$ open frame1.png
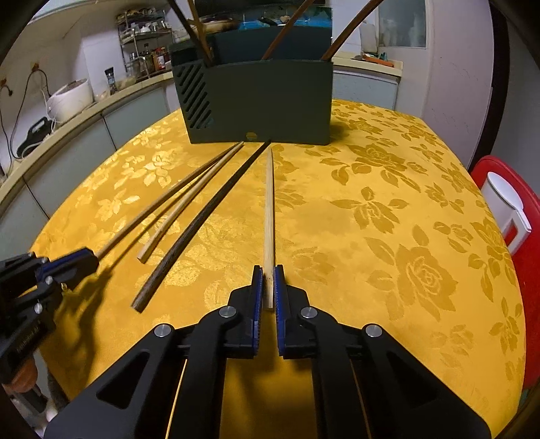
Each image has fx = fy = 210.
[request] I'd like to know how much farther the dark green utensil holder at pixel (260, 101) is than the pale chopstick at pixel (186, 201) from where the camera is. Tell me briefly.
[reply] Roughly 3.5 cm.
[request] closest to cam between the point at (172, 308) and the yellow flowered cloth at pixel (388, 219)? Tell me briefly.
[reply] The point at (172, 308), I think.
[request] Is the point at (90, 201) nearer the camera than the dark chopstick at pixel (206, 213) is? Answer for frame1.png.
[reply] no
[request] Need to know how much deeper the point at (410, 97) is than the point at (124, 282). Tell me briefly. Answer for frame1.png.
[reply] Looks like 41.7 cm.
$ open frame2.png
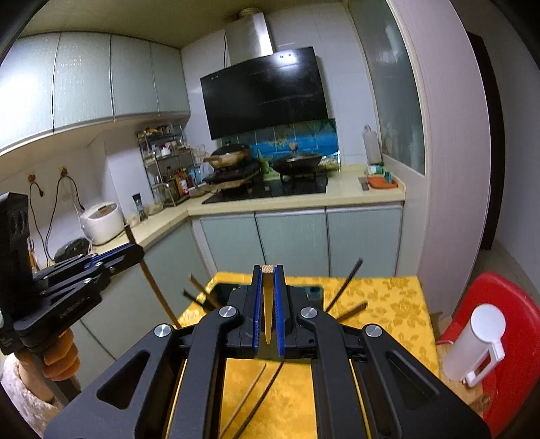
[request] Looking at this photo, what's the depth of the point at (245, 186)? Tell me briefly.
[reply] Depth: 135.0 cm.
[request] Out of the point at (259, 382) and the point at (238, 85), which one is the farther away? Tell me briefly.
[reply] The point at (238, 85) is deeper.
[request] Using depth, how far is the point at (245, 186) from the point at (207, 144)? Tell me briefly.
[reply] It comes to 57.6 cm.
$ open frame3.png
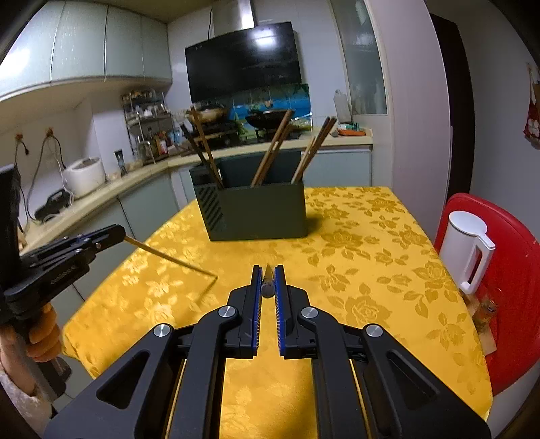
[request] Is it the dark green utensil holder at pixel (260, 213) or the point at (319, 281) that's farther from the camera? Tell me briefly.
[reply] Looks like the dark green utensil holder at pixel (260, 213).
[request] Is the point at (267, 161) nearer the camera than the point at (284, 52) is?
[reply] yes
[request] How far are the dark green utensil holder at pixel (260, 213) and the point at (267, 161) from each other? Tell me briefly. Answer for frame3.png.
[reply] Roughly 9.7 cm.
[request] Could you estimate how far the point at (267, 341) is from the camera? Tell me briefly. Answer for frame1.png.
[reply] 10.4 cm or so.
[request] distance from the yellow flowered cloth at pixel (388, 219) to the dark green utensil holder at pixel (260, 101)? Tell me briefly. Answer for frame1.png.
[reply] They're about 19.7 cm apart.
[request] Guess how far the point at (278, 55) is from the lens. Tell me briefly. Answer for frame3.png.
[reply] Somewhere near 109.2 cm.
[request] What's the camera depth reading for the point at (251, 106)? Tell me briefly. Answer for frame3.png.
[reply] The point at (251, 106) sits about 141.9 cm away.
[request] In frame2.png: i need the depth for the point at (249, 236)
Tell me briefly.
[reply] The camera is 114.0 cm from the point at (249, 236).
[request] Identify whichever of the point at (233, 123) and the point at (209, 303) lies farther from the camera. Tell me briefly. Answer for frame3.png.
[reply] The point at (233, 123) is deeper.
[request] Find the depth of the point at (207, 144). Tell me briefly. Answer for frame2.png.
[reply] 157.6 cm or so.
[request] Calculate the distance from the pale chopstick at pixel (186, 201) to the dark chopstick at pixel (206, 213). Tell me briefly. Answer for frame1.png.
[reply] Estimated: 3.1 cm.
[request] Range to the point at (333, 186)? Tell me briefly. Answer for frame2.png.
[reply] Depth: 106.9 cm.
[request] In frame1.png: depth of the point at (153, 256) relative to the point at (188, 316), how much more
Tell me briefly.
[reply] Something like 3.4 cm.
